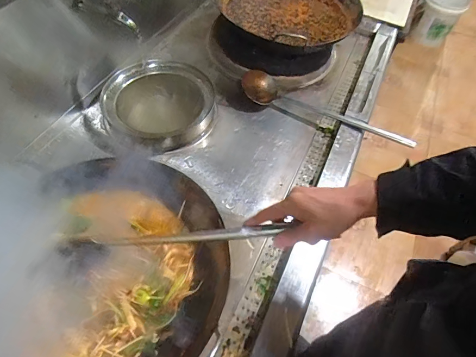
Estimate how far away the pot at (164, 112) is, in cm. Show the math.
Edge pixels: (99, 106), (215, 106)
True span ≈ 33.5 cm
Span in pixels = 215 − 99 = 116 px
Focal length ≈ 330 px
Distance = focal length × true span / span in pixels = 330 × 33.5 / 116 = 95.3 cm
